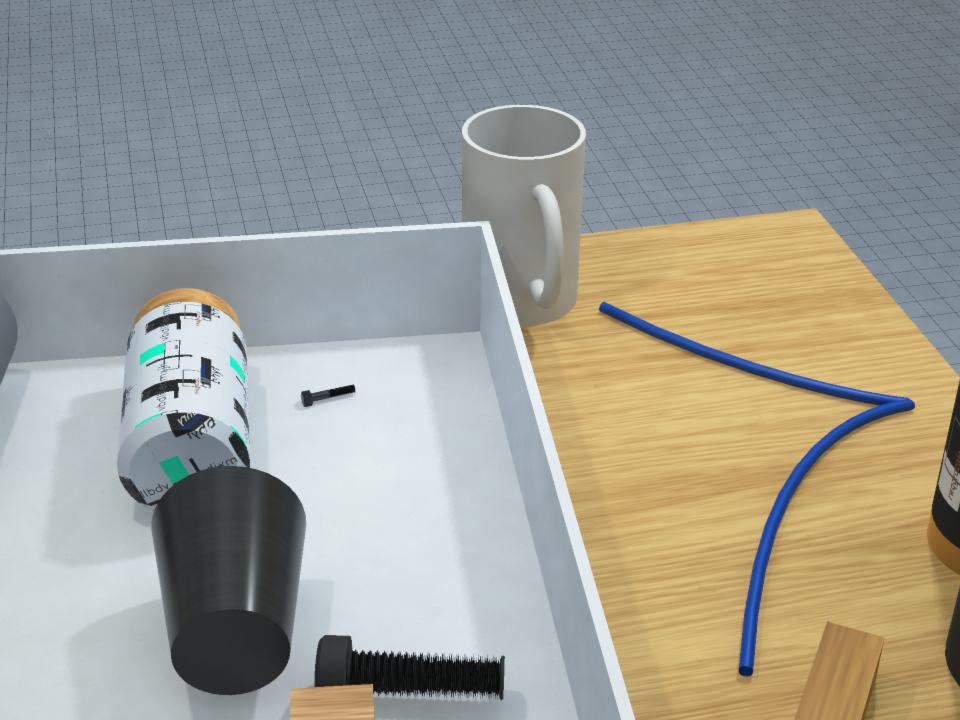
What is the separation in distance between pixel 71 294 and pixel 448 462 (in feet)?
0.781

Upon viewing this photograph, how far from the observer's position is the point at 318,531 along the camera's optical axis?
788 mm

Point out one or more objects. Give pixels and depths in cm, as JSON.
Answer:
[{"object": "mug", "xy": [528, 201], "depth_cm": 90.4}]

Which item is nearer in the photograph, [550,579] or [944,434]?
[550,579]

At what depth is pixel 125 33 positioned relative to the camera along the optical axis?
293.4 centimetres

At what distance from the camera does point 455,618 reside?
29.05 inches

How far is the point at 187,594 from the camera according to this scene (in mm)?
666

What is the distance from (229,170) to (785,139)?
0.906m

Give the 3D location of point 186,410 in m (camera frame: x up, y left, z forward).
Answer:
(-0.024, 0.142, 0.763)

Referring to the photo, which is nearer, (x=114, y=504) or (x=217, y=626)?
(x=217, y=626)

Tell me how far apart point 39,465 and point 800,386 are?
0.422 m

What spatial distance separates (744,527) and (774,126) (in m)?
1.929

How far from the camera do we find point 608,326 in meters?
0.952

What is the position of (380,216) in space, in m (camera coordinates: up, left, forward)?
(0.215, 0.149, 2.366)

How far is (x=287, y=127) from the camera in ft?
8.573

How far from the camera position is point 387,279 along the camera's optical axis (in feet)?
2.991

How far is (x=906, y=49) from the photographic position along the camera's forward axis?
114.48 inches

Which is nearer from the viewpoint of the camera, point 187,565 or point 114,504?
point 187,565
